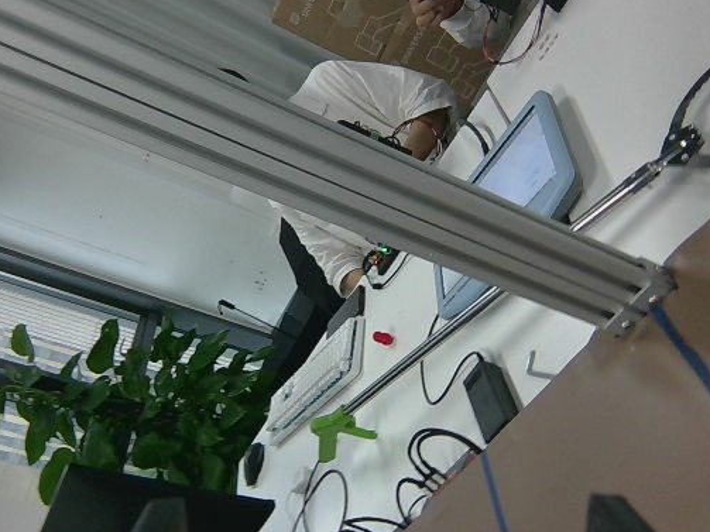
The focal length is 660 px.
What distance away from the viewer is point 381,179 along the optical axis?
1.485ft

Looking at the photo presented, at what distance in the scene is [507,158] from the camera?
0.94 meters

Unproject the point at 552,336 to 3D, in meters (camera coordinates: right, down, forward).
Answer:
(0.228, 0.082, 0.766)

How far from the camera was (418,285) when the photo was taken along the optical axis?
112.4cm

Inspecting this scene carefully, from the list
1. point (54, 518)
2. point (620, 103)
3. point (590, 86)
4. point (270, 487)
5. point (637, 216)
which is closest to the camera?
point (637, 216)

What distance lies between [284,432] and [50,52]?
1182 mm

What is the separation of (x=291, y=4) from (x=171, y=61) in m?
2.51

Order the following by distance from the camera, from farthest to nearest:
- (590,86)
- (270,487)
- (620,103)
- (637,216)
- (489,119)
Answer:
1. (270,487)
2. (489,119)
3. (590,86)
4. (620,103)
5. (637,216)

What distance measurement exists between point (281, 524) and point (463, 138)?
837 mm

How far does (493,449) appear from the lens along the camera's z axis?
666 millimetres

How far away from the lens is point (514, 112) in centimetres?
103.8

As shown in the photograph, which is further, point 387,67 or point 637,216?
point 387,67

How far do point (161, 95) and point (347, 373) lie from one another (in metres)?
0.89

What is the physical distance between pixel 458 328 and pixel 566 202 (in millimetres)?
206

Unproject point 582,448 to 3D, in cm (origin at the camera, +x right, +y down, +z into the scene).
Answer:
(19.3, 15.5, 56.1)

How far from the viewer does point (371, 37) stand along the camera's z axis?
9.221 ft

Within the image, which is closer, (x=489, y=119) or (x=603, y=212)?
(x=603, y=212)

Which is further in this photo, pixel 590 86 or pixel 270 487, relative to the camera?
pixel 270 487

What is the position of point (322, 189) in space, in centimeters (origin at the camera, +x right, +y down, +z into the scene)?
(-2.2, -5.2, 45.0)

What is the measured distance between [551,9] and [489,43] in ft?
0.56

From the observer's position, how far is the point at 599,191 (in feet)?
2.57

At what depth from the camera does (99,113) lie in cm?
40.8

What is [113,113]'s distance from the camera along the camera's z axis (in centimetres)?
41.1
